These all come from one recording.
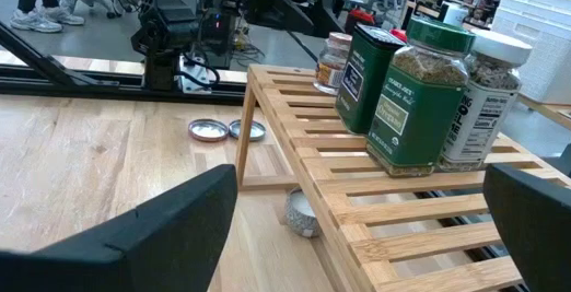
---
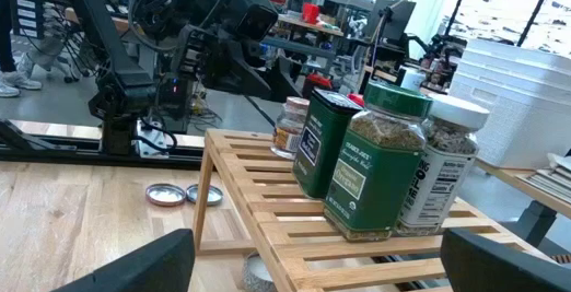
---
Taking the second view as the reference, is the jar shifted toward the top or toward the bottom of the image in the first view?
toward the top
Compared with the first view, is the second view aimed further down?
no
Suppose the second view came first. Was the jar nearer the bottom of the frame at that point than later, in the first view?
yes
